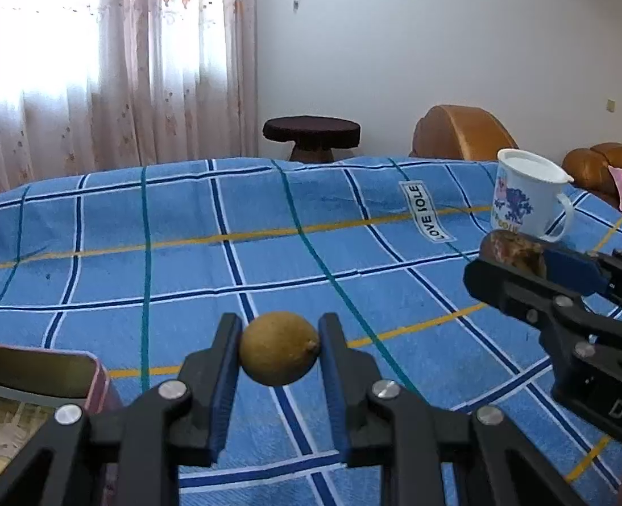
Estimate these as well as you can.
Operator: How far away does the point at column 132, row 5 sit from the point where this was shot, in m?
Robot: 0.996
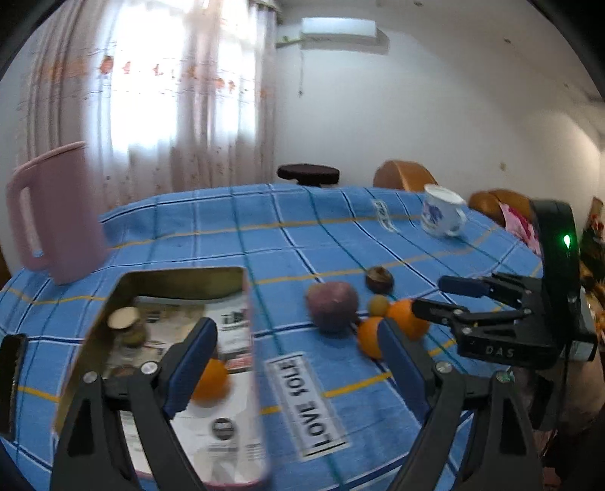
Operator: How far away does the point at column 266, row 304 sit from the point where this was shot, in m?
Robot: 0.252
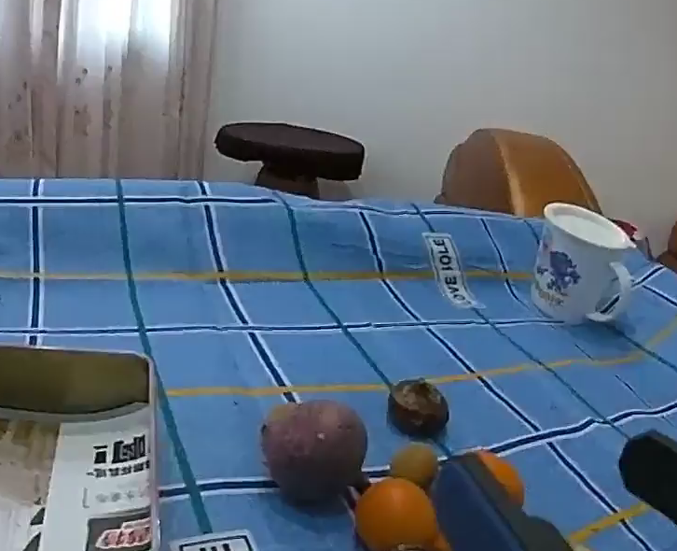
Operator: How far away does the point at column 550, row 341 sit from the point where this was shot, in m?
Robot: 0.504
